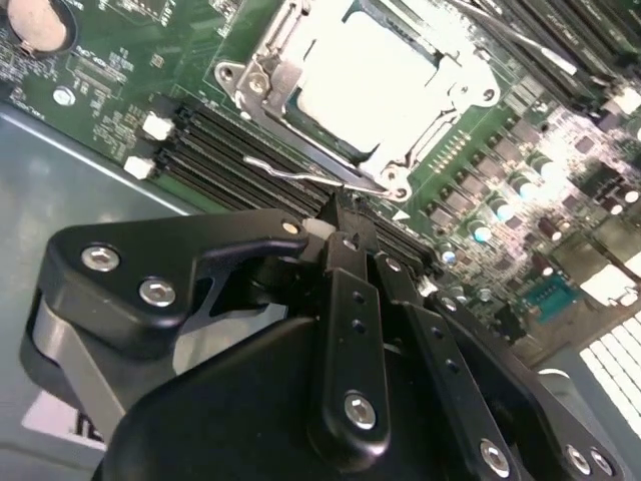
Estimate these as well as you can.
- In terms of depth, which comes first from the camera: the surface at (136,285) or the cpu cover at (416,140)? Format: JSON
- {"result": "surface at (136,285)"}
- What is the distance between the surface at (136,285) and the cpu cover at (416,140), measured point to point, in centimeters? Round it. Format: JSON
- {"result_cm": 14}
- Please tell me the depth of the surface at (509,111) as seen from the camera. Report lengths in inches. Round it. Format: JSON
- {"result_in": 7}
